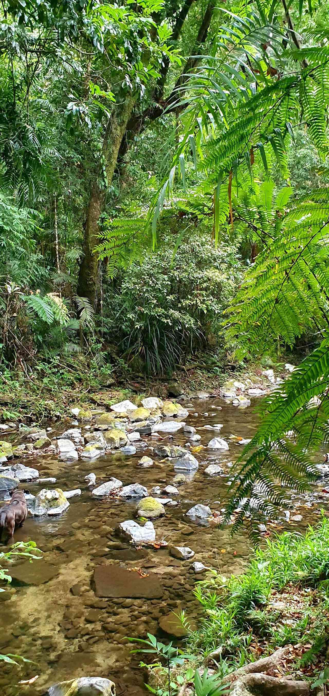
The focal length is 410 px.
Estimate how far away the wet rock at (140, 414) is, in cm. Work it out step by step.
Opposite edges: (128, 417), (150, 411)
True span ≈ 34.4 cm
Span in pixels = √((150 − 128)² + (417 − 411)²) = 23 px
Distance from the camera = focal length × true span / span in pixels = 410 × 34.4 / 23 = 613.2 cm
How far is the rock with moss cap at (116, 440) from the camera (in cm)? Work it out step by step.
Opposite edges: (104, 438), (127, 438)
True span ≈ 30.1 cm
Span in pixels = 127 − 104 = 23 px
Distance from the camera = focal length × true span / span in pixels = 410 × 30.1 / 23 = 536.6 cm
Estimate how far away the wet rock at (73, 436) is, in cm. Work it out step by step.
Opposite edges: (58, 436), (82, 436)
True span ≈ 31.9 cm
Span in pixels = 82 − 58 = 24 px
Distance from the camera = focal length × true span / span in pixels = 410 × 31.9 / 24 = 545.0 cm
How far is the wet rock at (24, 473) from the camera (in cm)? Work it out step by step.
Opposite edges: (10, 467), (38, 478)
True span ≈ 30.0 cm
Span in pixels = √((38 − 10)² + (478 − 467)²) = 30 px
Distance from the camera = focal length × true span / span in pixels = 410 × 30.0 / 30 = 410.0 cm
